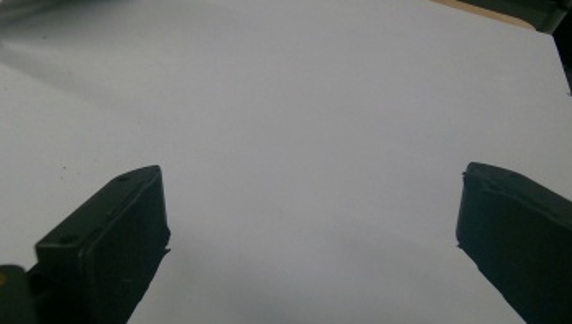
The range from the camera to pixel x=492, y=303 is 5.7 in.
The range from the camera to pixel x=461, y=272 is 6.0 in.
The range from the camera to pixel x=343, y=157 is 7.5 in.
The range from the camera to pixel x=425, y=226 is 6.6 in.
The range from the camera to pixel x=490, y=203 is 3.3 in.
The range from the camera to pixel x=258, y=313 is 5.0 in.
